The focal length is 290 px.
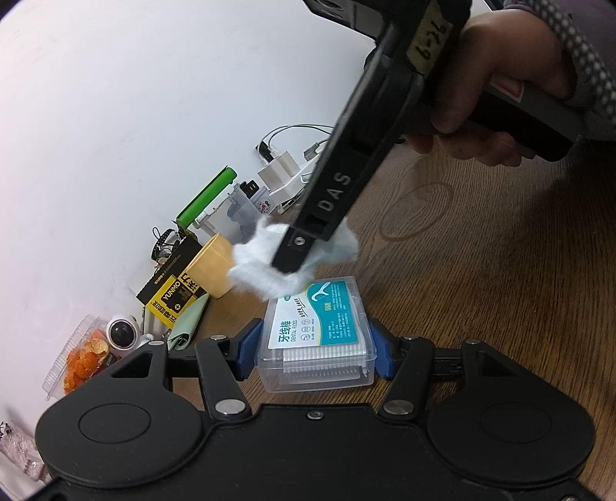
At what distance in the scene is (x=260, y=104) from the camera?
0.79 metres

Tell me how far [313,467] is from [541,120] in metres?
0.17

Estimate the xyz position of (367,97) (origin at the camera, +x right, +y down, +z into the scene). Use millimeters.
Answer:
(18, -55, 89)

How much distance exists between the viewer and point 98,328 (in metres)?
0.52

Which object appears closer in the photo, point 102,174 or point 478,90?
point 478,90

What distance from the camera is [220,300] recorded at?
1.540ft

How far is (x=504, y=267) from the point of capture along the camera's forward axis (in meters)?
0.13

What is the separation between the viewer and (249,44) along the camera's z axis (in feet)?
2.48

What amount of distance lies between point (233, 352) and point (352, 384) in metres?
0.06

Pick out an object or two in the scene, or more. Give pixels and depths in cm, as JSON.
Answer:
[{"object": "table", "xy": [500, 289], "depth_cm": 12.6}, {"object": "floss container", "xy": [317, 332], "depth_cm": 13.3}]

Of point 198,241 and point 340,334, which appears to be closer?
point 340,334

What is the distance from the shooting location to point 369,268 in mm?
228

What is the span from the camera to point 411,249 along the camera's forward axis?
206 millimetres

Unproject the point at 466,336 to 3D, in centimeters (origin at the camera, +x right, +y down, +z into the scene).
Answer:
(7.4, 4.0, 12.4)

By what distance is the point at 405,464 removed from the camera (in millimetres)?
43

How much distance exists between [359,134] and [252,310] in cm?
27.8

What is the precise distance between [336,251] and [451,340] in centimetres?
8.9

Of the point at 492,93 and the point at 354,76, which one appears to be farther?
the point at 354,76
